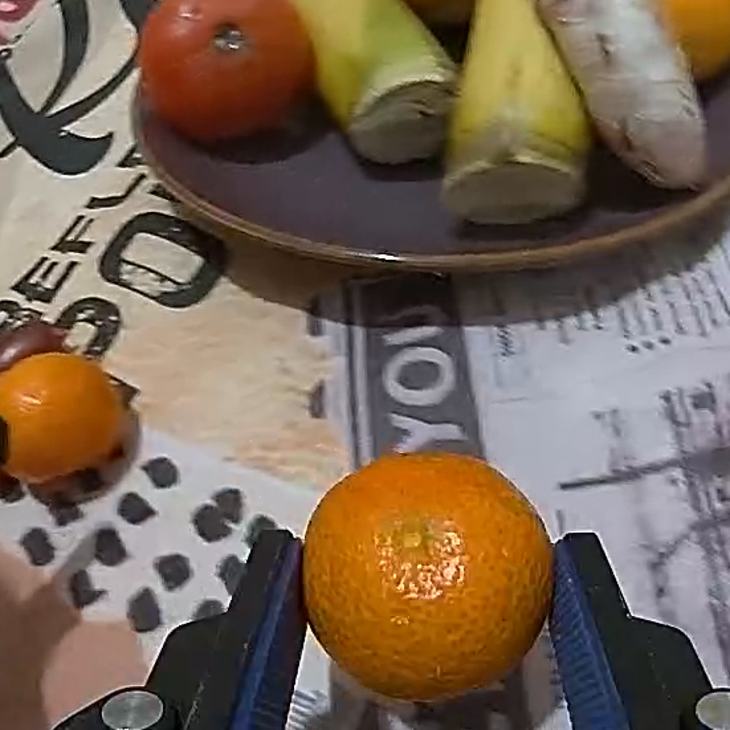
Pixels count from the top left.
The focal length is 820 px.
Is the small orange at 425,555 more than 5.3 cm wide, edge to edge? Reply YES or NO.
NO

Work out which of the small orange at 425,555 and the dark brown plate at 293,190 is closer to the camera.
The small orange

The small orange at 425,555 from the dark brown plate at 293,190, distance?
~13.6 cm

